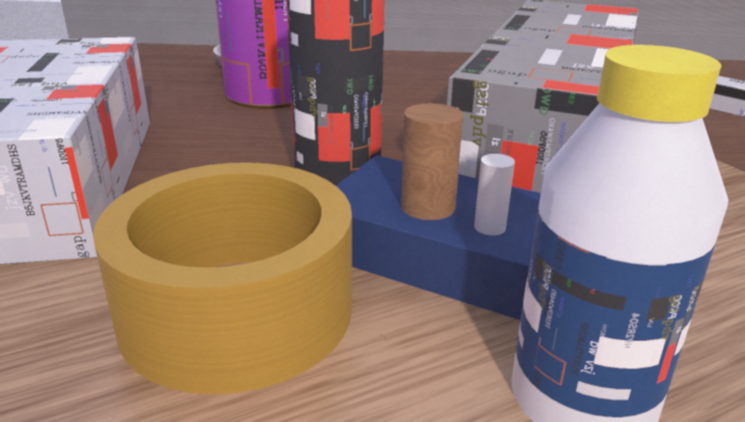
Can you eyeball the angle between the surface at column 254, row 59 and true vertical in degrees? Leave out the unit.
0
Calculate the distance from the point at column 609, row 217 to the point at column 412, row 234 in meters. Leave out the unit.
0.12
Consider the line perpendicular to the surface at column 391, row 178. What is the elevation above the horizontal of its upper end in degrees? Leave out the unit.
90
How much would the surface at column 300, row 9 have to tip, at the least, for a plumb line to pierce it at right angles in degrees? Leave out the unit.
90
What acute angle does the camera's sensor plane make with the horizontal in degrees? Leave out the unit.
61
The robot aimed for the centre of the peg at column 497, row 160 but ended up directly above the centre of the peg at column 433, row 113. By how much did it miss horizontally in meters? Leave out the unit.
0.03
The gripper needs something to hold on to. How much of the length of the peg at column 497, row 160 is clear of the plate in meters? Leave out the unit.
0.03
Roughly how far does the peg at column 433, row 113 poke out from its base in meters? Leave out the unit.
0.05
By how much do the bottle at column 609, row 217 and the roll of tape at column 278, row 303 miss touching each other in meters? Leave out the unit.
0.07
